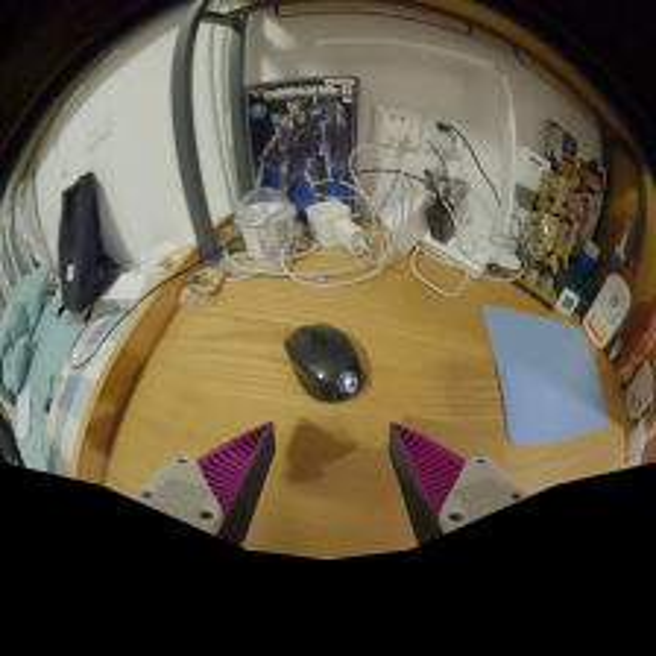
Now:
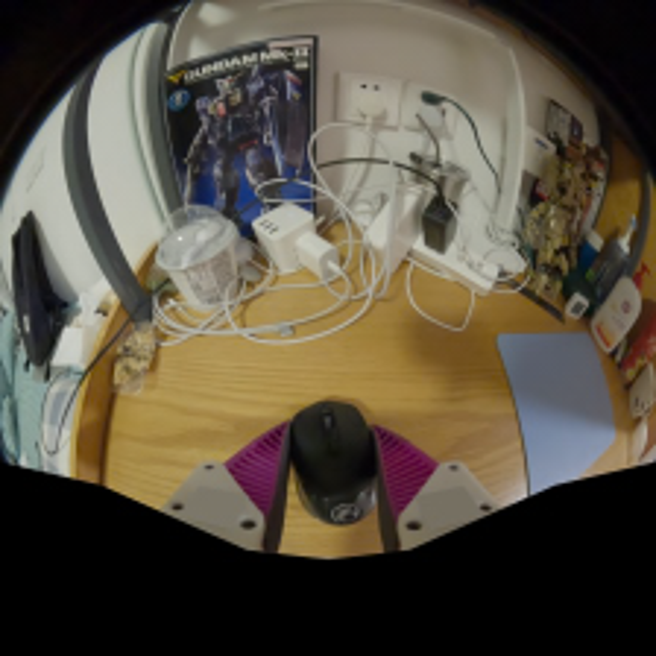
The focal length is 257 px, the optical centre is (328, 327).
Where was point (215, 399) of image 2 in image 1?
[263, 313]
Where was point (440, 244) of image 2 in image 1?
[441, 235]
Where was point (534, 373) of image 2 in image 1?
[514, 336]
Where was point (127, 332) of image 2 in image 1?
[199, 267]
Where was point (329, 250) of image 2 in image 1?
[358, 231]
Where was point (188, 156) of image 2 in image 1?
[263, 155]
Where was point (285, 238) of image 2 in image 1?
[328, 220]
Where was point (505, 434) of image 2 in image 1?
[481, 371]
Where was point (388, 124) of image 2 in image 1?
[410, 147]
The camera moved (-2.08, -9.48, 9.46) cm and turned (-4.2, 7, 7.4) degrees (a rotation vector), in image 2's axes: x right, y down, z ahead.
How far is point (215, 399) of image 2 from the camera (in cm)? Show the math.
In image 1: (263, 313)
Lens distortion: too large to triangulate
Depth: about 21.5 cm
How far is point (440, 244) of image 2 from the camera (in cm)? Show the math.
In image 1: (441, 235)
Lens distortion: too large to triangulate
Depth: about 27.8 cm
